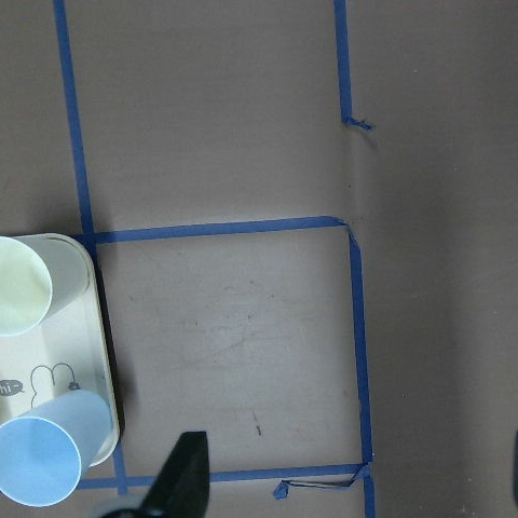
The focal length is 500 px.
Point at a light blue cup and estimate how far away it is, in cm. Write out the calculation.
Location: (40, 452)
Edge pixels: (34, 409), (74, 489)
Apparent span = sqrt((74 - 34)^2 + (489 - 409)^2) = 89 px
Real span ≈ 7.4 cm
Depth = focal length * real span / apparent span = 500 * 7.4 / 89 = 41.6 cm
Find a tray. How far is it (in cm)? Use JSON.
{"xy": [30, 367], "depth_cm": 47.1}
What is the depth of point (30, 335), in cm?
46.6
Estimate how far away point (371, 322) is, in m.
0.461
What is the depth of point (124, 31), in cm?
42.5
